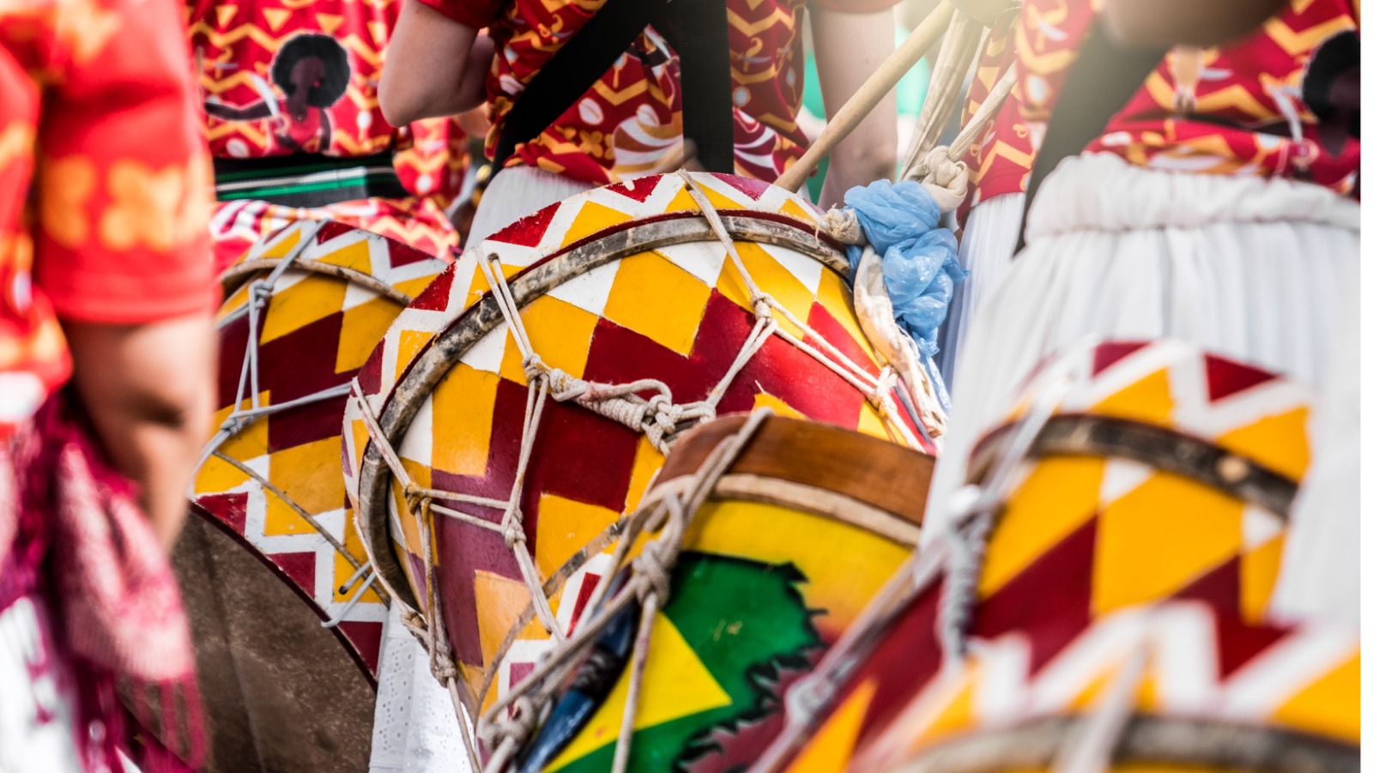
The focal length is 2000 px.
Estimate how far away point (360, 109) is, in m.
2.48
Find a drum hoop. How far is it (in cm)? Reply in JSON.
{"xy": [530, 292], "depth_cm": 173.6}
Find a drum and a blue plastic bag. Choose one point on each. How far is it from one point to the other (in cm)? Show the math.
Drum: pixel (587, 397), depth ≈ 168.7 cm
Blue plastic bag: pixel (910, 256), depth ≈ 180.3 cm
Offset in the image plane ≈ 31.2 cm
Depth offset = 180.3 − 168.7 = 11.6 cm
Distance = √(offset in the image plane² + depth offset²) = √(31.2² + 11.6²) = 33.3 cm
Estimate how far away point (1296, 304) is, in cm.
121.8
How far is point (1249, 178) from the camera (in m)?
1.23
